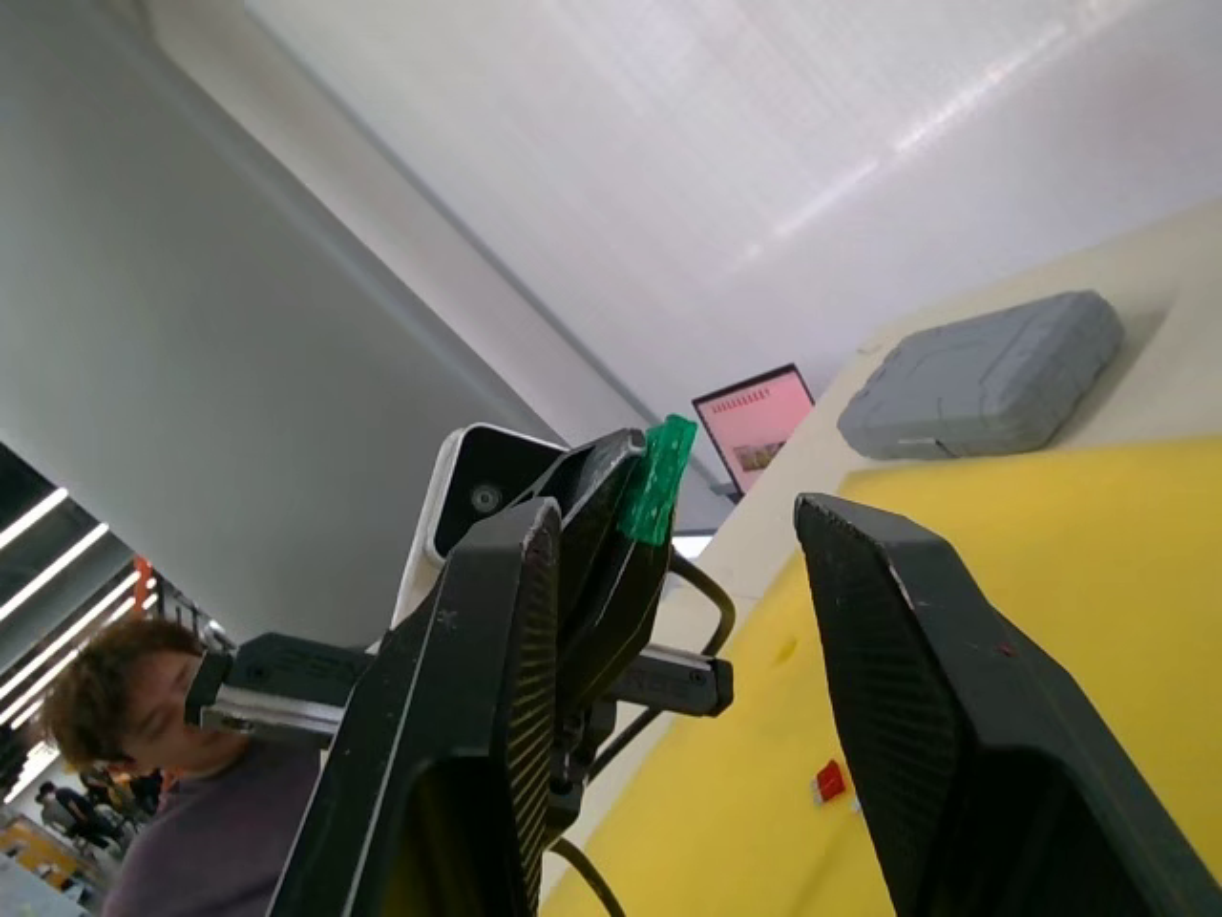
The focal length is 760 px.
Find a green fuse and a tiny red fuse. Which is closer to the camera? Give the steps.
Green fuse: at (663, 482), depth ≈ 11.3 cm
Tiny red fuse: at (829, 782), depth ≈ 37.2 cm
Comparison: 11.3 < 37.2
Closer to the camera: green fuse
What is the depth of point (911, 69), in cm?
75.4
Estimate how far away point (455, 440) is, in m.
0.21
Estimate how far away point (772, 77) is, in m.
0.86
